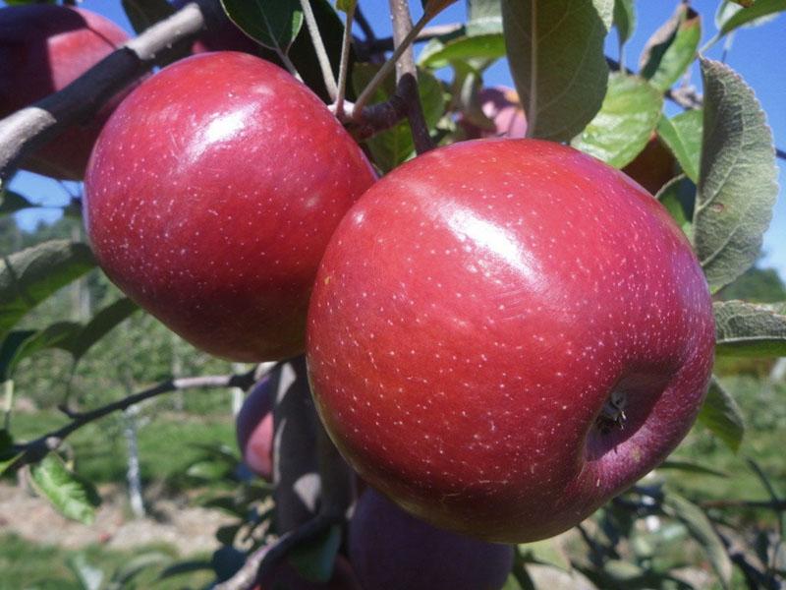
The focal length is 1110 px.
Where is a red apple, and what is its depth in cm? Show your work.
Pixel: (507, 337)
Endpoints: (315, 387), (704, 284)
Size in pixels = sqrt((704 - 315)^2 + (387 - 284)^2) = 402 px
True size ≈ 7.5 cm
Distance from the camera = focal length * true size / size in pixels = 1110 * 7.5 / 402 = 20.7 cm
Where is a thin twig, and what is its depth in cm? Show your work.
Pixel: (91, 416)
Endpoints: (9, 453), (254, 369)
Size in pixels = sqrt((254 - 9)^2 + (453 - 369)^2) = 259 px
True size ≈ 8.0 cm
Distance from the camera = focal length * true size / size in pixels = 1110 * 8.0 / 259 = 34.3 cm
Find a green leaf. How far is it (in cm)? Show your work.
Pixel: (733, 176)
Endpoints: (729, 282), (733, 72)
Size in pixels = sqrt((733 - 729)^2 + (282 - 72)^2) = 210 px
True size ≈ 4.8 cm
Distance from the camera = focal length * true size / size in pixels = 1110 * 4.8 / 210 = 25.4 cm
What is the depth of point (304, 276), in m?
0.226
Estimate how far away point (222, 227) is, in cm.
21.8
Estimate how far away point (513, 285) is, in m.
0.202
